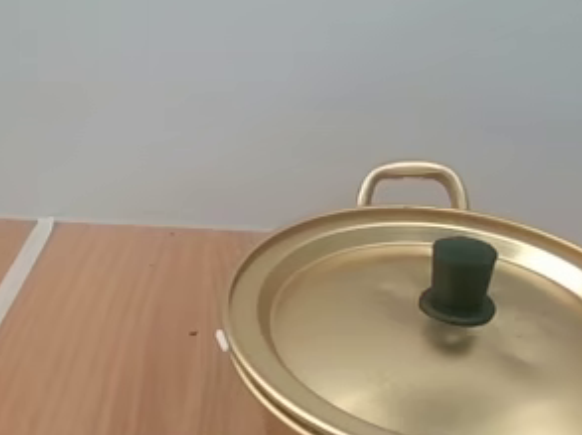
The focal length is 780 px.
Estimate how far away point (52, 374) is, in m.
0.36
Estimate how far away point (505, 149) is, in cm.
46.4
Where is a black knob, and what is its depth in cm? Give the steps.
Position in the image: (461, 281)
Endpoints: (456, 326), (460, 235)
Size in the image = sqrt((460 - 456)^2 + (326 - 235)^2) = 91 px
Physical size ≈ 3.4 cm
Depth = focal length * physical size / size in the image = 780 * 3.4 / 91 = 29.1 cm
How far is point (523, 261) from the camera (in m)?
0.34
